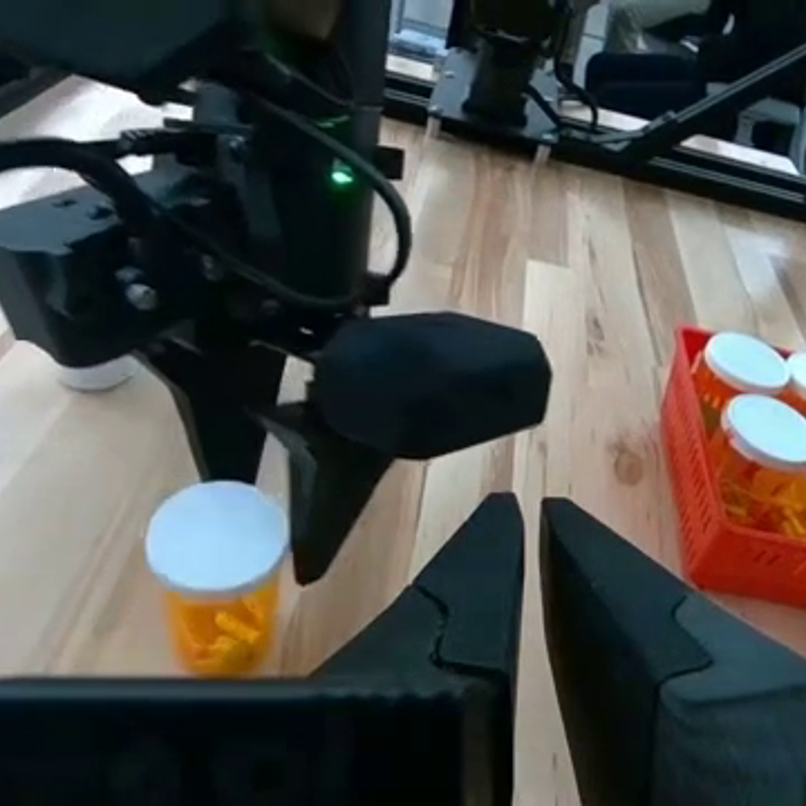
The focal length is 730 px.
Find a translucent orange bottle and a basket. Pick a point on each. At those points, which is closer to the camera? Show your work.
Translucent orange bottle: at (220, 525), depth ≈ 23.7 cm
Basket: at (757, 563), depth ≈ 32.6 cm
Comparison: 23.7 < 32.6
Answer: translucent orange bottle
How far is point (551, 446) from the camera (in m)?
0.404
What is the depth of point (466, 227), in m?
0.568
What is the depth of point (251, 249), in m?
0.208
